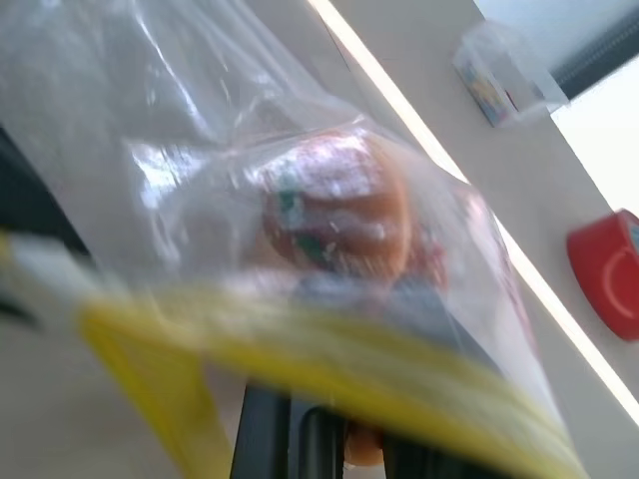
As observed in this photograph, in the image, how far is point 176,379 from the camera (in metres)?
0.088

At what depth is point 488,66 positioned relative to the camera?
386 millimetres

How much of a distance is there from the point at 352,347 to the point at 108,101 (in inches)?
5.50

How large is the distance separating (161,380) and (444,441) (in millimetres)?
59

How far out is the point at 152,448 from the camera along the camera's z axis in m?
0.108

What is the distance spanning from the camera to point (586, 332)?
32.2 centimetres

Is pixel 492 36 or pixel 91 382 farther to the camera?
pixel 492 36

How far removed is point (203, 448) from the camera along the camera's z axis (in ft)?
0.307

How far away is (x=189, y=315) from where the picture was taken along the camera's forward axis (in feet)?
0.243

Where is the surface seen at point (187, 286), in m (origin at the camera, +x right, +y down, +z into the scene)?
(-0.026, 0.010, 0.081)

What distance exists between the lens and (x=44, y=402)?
9.9 cm

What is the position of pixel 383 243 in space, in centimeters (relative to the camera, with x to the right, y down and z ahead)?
(1.9, 0.1, 10.8)

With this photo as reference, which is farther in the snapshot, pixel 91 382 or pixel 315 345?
pixel 91 382

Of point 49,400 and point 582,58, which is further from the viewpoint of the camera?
point 582,58

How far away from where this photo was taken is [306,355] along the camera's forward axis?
2.65 inches

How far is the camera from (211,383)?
115 millimetres

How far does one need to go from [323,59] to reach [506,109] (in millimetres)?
215

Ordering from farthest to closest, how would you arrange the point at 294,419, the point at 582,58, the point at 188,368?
the point at 582,58 > the point at 188,368 > the point at 294,419

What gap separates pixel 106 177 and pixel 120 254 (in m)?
0.031

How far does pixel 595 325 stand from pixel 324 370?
369 mm

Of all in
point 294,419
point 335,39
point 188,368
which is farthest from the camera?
point 335,39

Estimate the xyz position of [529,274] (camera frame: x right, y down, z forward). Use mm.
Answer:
(170, 28, 308)

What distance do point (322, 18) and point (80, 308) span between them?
286 millimetres
